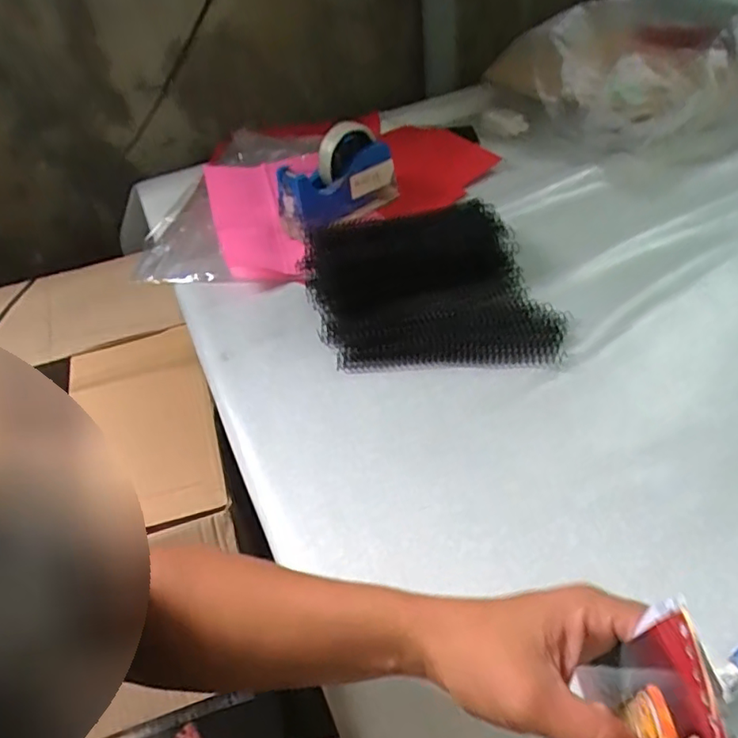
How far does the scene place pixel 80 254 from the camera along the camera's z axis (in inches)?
46.31

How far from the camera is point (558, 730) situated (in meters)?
0.223

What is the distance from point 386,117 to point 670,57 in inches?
18.84

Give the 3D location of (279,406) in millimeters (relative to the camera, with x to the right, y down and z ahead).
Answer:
(-87, 36, 545)

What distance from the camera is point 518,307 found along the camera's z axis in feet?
1.940

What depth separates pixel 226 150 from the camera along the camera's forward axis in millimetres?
1043

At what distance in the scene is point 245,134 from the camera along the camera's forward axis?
39.81 inches

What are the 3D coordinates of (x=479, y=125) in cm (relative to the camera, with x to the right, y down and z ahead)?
(19.1, -42.1, 97.8)

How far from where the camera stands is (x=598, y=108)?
806 millimetres

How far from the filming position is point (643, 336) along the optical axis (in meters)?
0.565

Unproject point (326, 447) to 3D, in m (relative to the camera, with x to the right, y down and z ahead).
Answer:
(-0.037, 0.070, 0.498)

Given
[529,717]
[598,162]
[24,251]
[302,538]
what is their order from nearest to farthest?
[529,717]
[302,538]
[598,162]
[24,251]

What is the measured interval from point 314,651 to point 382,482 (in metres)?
0.180

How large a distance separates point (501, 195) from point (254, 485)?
0.507 m

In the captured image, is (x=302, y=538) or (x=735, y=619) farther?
(x=302, y=538)

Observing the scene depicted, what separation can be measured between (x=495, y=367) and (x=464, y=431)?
0.294 feet

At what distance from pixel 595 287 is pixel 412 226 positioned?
0.696 feet

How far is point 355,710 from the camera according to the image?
1.140 feet

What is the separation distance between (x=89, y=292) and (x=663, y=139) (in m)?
0.866

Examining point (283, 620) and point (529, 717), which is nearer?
point (529, 717)

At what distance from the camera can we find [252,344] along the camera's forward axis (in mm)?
605

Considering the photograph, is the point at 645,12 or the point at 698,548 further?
the point at 645,12

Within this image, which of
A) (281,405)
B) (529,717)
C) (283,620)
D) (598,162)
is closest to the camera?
(529,717)
